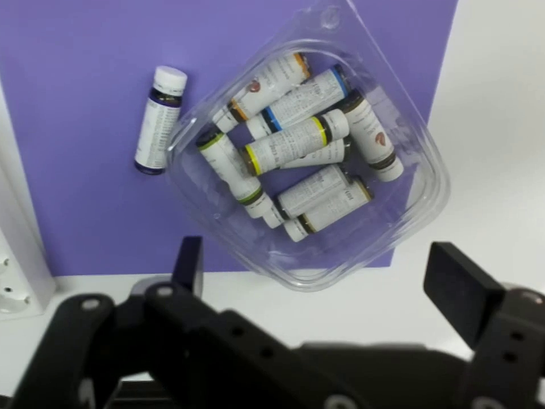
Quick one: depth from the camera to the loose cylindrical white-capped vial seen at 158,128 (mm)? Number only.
293
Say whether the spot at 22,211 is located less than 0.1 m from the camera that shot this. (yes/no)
no
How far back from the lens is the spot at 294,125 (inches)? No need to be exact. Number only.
12
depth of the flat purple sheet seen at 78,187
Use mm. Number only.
334
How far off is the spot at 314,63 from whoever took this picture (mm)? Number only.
310
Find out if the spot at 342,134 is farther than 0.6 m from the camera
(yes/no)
no
